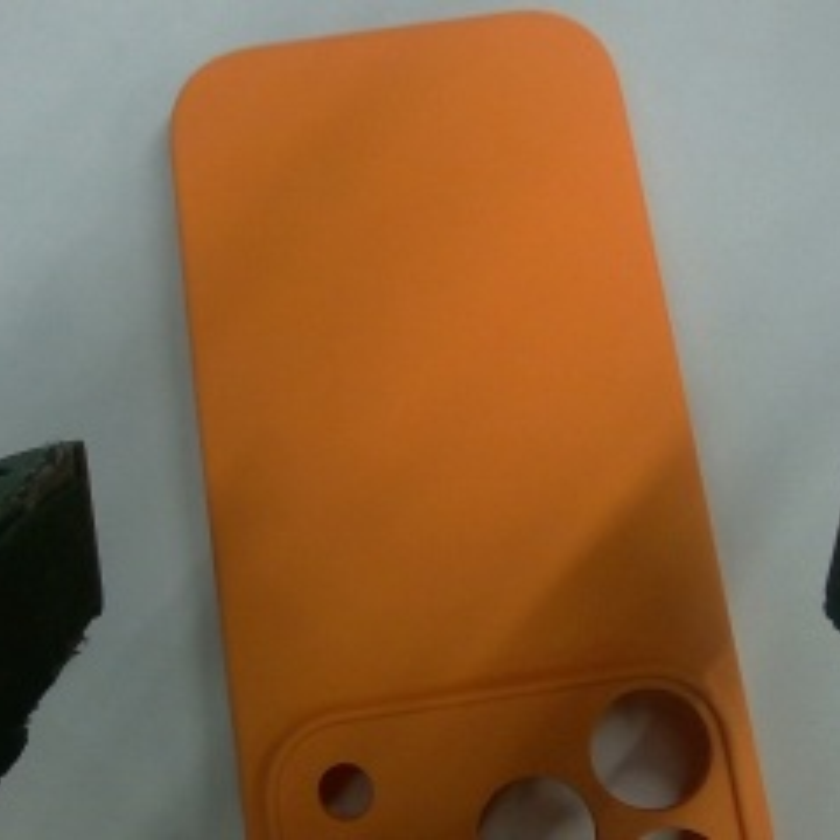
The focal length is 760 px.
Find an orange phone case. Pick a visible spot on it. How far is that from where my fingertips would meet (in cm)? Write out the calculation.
Where the fingertips would meet: at (460, 470), depth: about 11.4 cm
Orange phone case: at (442, 404), depth: about 11.7 cm
Ahead = object depth - fingertip depth = 11.7 - 11.4 = 0.3 cm
Right of the fingertips: about -0.2 cm
Down from the fingertips: about -1.0 cm
Distance = sqrt(ahead^2 + right^2 + down^2) = sqrt(0.3^2 + (-0.2)^2 + (-1.0)^2) = 1.1 cm
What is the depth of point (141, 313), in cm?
13.3
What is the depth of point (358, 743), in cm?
10.8
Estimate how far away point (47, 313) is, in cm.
13.3
